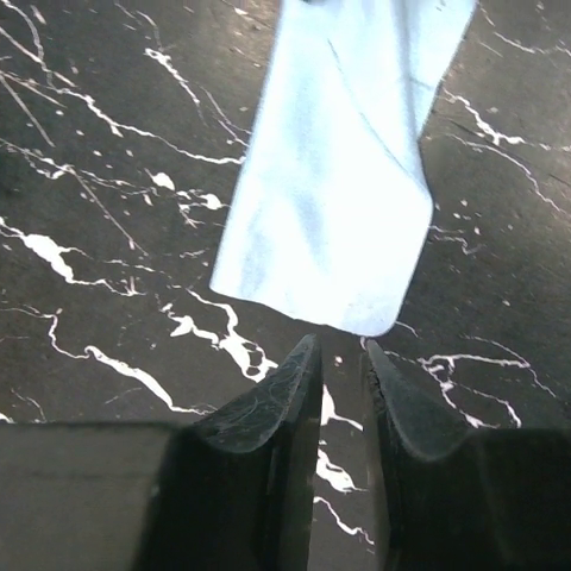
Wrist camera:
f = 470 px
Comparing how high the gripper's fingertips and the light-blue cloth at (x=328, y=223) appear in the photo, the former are lower.
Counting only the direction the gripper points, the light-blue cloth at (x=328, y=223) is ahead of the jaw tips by 5.3 centimetres.
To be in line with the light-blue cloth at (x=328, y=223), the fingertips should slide 0.4 centimetres to the left.
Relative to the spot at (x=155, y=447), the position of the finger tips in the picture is higher.
